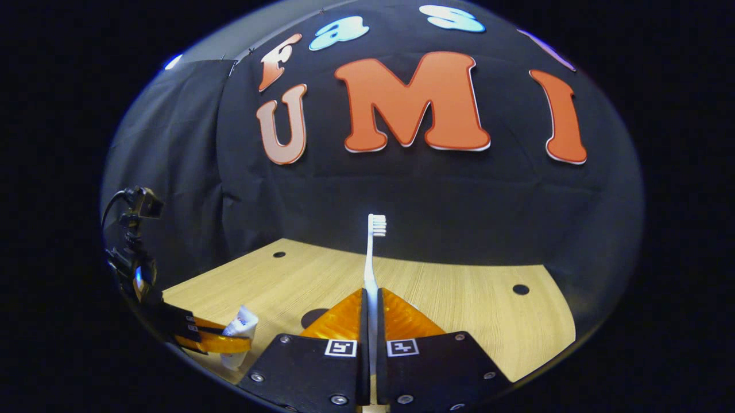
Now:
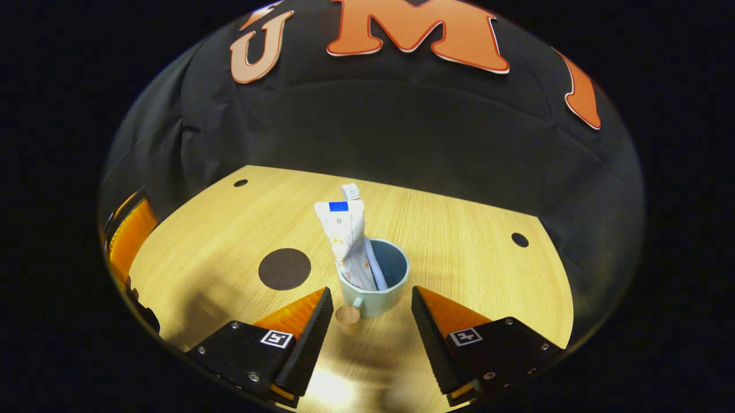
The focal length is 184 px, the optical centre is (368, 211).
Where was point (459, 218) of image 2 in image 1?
[465, 282]
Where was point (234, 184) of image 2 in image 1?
[273, 255]
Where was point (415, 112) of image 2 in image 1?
[419, 201]
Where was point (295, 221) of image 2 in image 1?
[329, 290]
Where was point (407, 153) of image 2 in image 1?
[418, 233]
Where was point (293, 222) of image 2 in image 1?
[328, 291]
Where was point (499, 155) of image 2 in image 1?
[493, 223]
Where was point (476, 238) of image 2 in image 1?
[479, 296]
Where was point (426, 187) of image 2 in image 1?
[437, 258]
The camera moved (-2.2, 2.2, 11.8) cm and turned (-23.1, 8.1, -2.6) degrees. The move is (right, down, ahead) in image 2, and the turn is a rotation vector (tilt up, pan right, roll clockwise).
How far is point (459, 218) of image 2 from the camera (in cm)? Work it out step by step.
Same point in image 1: (465, 282)
Lens distortion: too large to triangulate
Estimated depth ≈ 41.0 cm
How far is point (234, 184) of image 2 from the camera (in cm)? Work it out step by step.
Same point in image 1: (273, 255)
Lens distortion: too large to triangulate
Estimated depth ≈ 51.9 cm
